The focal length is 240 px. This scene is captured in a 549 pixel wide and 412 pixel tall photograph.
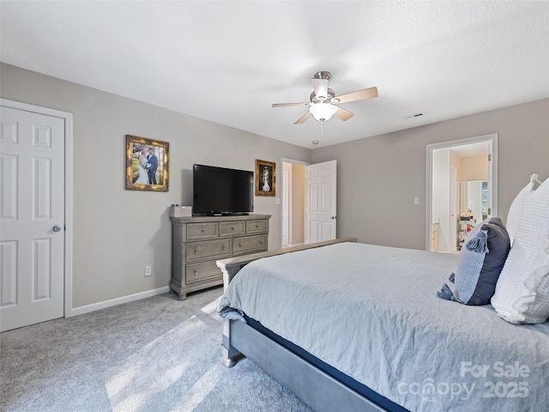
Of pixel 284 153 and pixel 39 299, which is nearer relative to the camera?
pixel 39 299

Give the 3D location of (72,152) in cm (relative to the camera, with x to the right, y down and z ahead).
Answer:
(-212, -56, 251)

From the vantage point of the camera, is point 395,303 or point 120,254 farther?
point 120,254

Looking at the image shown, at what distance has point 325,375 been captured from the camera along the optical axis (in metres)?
1.17

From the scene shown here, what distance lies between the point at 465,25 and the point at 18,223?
406cm

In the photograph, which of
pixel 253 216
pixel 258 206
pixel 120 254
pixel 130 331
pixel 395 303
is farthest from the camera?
pixel 258 206

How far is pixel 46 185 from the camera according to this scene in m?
2.39

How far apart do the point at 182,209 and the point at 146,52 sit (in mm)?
1771

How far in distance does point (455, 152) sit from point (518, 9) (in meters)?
4.69

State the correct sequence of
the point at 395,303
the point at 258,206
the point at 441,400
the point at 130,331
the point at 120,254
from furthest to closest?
the point at 258,206, the point at 120,254, the point at 130,331, the point at 395,303, the point at 441,400

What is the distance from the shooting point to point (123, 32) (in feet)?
5.86

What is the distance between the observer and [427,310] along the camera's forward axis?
981mm

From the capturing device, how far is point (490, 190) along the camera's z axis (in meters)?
3.16

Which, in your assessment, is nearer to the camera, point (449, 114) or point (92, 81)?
point (92, 81)

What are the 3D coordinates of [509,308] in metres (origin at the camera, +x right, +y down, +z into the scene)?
(0.84, 0.37, 0.86)

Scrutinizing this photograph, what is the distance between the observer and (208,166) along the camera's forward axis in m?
3.42

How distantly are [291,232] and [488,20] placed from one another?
5147 mm

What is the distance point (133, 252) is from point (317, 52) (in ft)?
9.66

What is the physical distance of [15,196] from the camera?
2.24 metres

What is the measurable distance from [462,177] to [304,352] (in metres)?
6.98

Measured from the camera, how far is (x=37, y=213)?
2352mm

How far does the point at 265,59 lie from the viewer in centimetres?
208

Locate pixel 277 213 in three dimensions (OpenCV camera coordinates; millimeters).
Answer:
(59, 143, 4703)
